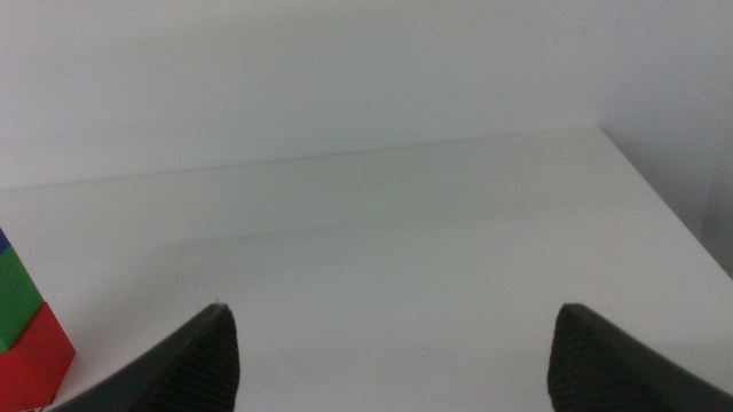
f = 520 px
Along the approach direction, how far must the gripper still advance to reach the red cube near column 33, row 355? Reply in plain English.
Along the tool axis, the red cube near column 33, row 355 sits beyond the tool tip by 18.6 cm.
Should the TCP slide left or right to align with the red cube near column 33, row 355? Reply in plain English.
To reach the red cube near column 33, row 355, the hand has to go left.
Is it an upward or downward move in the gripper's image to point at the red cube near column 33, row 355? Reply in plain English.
In the wrist camera image, pointing straight at the red cube near column 33, row 355 requires the gripper to move down.
